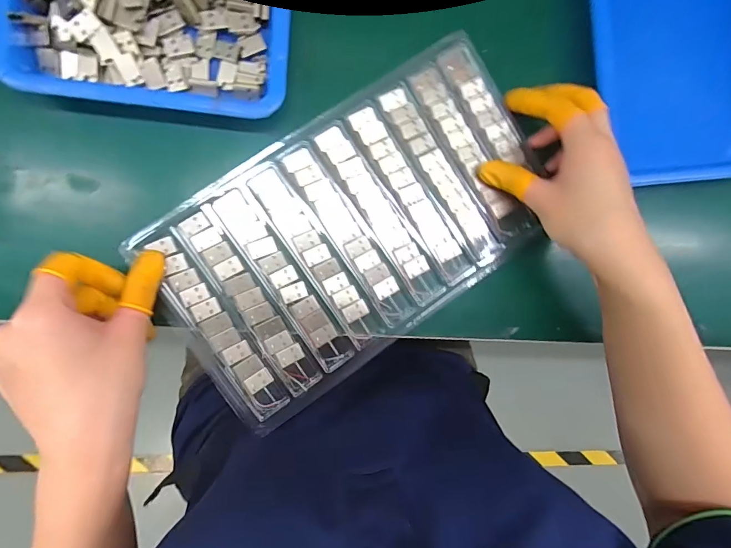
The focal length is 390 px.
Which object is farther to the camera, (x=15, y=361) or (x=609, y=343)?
(x=609, y=343)

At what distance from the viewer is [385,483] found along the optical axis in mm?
194

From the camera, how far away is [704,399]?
0.835 feet

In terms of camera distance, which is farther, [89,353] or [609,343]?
[609,343]

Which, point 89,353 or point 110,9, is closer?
point 89,353

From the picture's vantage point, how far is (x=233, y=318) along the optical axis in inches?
10.97

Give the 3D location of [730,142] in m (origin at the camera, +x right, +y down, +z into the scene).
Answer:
(0.329, -0.118, 0.356)

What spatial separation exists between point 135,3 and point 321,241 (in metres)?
0.19

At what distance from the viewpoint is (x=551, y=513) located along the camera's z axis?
18.3cm

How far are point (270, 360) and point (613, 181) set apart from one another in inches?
10.03

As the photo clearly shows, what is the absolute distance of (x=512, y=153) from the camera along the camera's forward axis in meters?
0.31

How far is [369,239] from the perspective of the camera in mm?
289

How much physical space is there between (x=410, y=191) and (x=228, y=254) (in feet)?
0.46

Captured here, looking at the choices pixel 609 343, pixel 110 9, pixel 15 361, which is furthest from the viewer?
pixel 609 343

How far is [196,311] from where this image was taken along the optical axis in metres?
0.27

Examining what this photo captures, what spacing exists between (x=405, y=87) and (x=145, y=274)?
224 millimetres

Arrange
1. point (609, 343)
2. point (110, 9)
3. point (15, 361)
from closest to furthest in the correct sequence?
point (15, 361) → point (110, 9) → point (609, 343)

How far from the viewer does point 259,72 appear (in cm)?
27.4

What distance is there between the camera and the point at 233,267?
10.86 inches

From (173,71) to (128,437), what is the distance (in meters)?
0.23

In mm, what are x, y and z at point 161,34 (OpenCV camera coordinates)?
(-133, -157, 258)

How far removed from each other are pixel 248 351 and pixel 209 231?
8.9 centimetres

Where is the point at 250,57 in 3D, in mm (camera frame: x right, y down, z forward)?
(-80, -151, 274)
